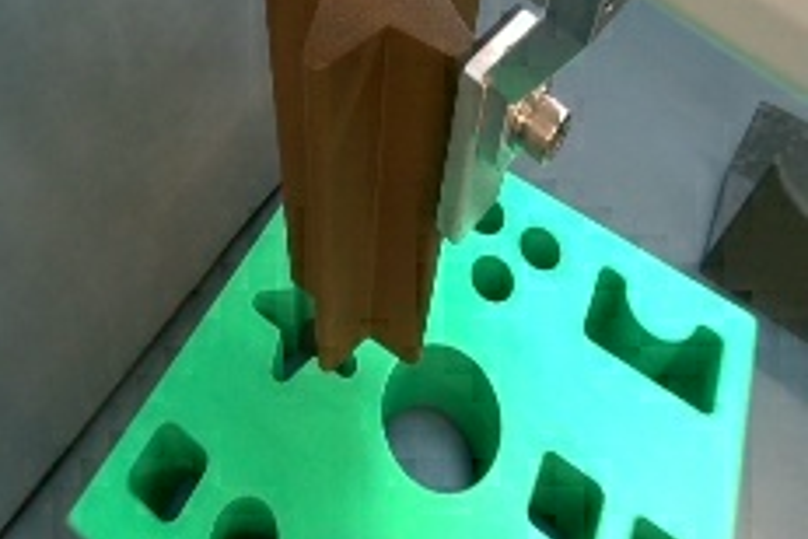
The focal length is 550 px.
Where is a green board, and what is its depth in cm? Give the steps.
Position in the image: (599, 393)
Endpoints: (127, 430), (743, 430)
Apparent span = 743 - 127 = 616 px
Physical span ~ 26.8 cm
Depth = focal length * physical span / apparent span = 550 * 26.8 / 616 = 23.9 cm
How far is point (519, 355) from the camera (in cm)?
25.4
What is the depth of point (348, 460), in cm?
22.7
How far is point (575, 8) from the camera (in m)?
0.100
